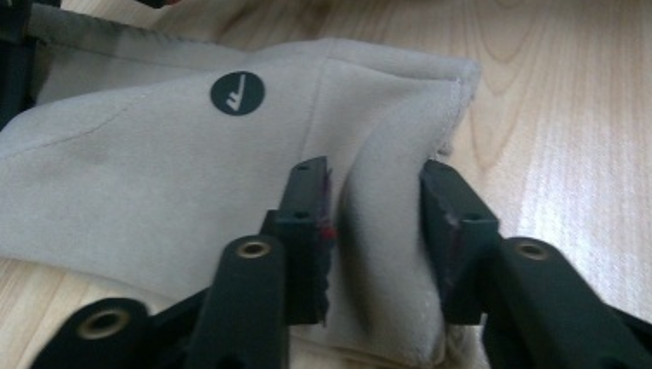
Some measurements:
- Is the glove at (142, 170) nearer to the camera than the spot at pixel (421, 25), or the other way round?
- The glove at (142, 170).
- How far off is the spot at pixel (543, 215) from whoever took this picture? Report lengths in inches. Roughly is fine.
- Close to 4 in.
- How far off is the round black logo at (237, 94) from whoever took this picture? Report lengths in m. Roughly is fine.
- It's roughly 0.13 m from the lens.
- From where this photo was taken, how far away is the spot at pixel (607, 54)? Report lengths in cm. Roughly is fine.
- About 13 cm.
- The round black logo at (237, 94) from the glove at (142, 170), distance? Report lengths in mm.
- About 40 mm, straight-line.
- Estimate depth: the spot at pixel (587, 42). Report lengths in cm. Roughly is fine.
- Close to 13 cm.
